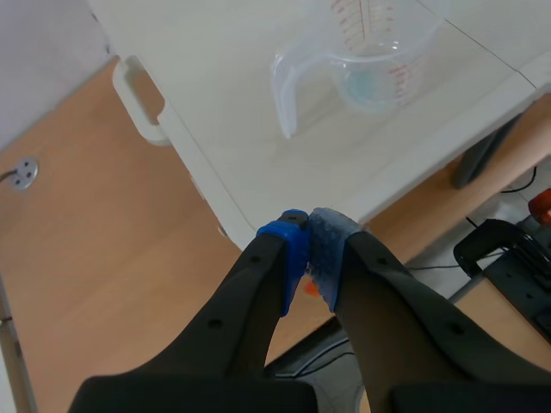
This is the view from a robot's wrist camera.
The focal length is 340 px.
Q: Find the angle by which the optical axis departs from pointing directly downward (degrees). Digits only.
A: 24
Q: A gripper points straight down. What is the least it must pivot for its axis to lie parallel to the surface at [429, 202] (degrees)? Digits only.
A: 90
